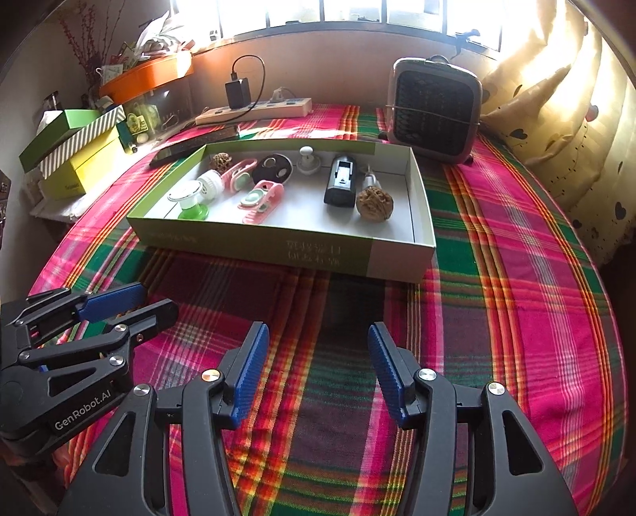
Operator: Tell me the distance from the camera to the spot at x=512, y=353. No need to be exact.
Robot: 115 mm.
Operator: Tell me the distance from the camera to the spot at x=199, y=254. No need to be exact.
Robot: 183 mm.
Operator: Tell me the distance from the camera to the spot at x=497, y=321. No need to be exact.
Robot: 131 mm.
